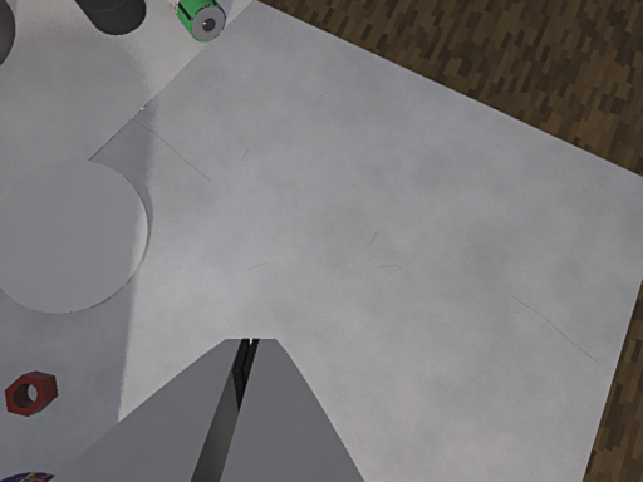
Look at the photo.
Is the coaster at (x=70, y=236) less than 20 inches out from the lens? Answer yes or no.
Yes
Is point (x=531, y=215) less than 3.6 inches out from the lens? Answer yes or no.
No
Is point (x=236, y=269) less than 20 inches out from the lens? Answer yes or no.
Yes
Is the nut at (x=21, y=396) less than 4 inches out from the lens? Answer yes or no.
No
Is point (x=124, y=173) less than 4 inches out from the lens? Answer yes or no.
No
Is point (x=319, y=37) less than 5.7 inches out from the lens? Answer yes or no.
No
